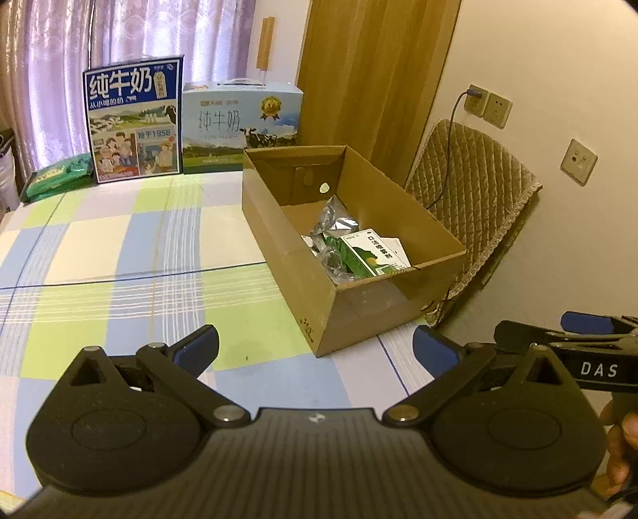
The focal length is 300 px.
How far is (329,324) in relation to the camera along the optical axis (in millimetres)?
315

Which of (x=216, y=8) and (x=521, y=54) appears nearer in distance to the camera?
(x=521, y=54)

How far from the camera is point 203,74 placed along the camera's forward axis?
1216mm

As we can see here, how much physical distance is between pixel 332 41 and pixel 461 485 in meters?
0.873

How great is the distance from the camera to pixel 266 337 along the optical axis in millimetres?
373

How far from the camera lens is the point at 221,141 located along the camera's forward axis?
24.32 inches

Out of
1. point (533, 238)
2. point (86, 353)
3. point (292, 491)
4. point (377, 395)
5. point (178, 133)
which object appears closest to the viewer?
point (292, 491)

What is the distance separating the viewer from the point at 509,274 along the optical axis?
0.745m

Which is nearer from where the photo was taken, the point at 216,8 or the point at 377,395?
the point at 377,395

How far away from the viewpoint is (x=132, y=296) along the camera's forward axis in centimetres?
37.5

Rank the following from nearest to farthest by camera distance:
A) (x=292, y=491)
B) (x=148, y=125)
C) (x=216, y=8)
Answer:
(x=292, y=491), (x=148, y=125), (x=216, y=8)

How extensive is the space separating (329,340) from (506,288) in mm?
690

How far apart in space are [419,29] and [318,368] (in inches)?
37.74

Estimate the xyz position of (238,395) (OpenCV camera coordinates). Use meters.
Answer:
(-0.090, 0.158, 0.305)

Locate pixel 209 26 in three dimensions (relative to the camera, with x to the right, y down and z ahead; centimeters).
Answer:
(-52.5, -110.3, 105.3)

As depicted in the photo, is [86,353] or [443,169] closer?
[86,353]

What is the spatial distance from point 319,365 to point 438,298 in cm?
20.6

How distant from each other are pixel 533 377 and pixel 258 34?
4.606ft

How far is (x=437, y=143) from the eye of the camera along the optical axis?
851 millimetres

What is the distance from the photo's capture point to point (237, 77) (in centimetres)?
128.3

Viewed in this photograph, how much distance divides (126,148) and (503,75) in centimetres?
100.7

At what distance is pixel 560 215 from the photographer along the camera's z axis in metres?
0.571

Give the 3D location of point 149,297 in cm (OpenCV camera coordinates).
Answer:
(-24.4, 6.0, 38.0)
